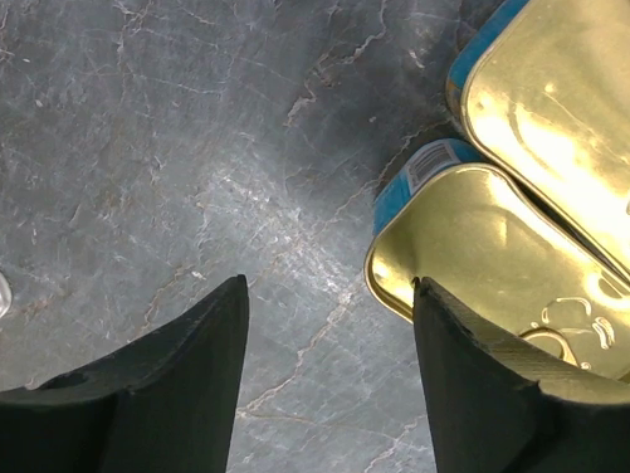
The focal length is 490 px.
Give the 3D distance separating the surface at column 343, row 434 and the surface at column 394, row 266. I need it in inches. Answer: 5 in
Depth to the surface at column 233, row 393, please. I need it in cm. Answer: 13 cm
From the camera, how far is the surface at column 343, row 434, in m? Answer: 0.25 m
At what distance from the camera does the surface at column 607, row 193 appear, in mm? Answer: 137 mm
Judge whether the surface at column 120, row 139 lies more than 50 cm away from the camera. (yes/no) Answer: no
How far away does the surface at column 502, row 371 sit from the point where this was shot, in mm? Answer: 79 mm
